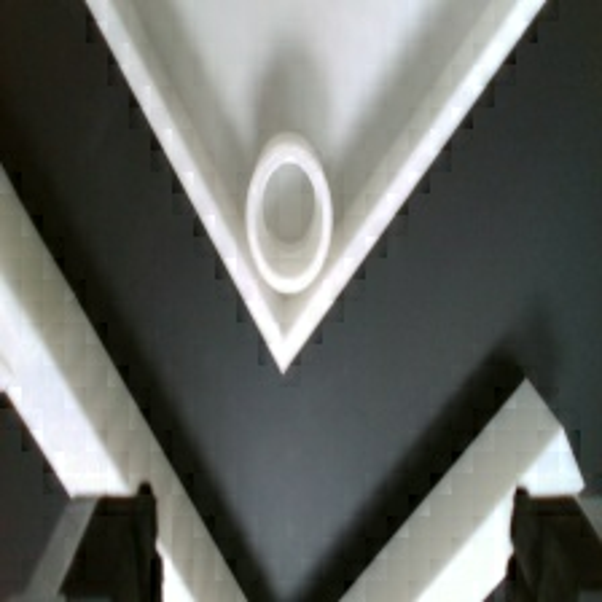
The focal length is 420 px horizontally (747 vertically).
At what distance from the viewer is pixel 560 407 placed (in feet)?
0.676

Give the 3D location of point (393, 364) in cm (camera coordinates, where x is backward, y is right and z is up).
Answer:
(-19.8, 4.1, -1.8)

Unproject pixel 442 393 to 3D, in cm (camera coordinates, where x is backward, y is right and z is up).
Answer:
(-20.2, 6.5, -2.6)

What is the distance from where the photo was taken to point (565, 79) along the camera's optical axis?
0.590 feet

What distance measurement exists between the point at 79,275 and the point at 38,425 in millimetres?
39

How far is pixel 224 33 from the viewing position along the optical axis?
171 millimetres

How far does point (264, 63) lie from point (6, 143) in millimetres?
109

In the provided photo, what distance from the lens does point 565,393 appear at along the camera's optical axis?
20.4 cm

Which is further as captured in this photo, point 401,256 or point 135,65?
point 401,256

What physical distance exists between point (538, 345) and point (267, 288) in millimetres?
130

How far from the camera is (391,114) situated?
0.177 metres

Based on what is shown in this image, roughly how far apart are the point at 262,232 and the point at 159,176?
0.161ft

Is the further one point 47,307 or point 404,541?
point 404,541

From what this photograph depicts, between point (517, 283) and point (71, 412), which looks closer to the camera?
point (71, 412)

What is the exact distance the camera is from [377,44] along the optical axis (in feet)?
0.567

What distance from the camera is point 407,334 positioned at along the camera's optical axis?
0.643 ft

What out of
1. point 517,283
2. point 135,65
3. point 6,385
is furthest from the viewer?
point 517,283

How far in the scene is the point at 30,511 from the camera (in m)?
0.208

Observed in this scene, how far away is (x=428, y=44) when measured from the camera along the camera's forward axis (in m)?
0.173

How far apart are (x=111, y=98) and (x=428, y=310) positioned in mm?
146

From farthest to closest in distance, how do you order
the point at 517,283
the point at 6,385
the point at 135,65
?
the point at 517,283 → the point at 6,385 → the point at 135,65

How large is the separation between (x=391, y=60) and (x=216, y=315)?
9.7 cm

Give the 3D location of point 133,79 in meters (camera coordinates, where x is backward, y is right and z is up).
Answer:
(-0.148, -0.060, 0.042)
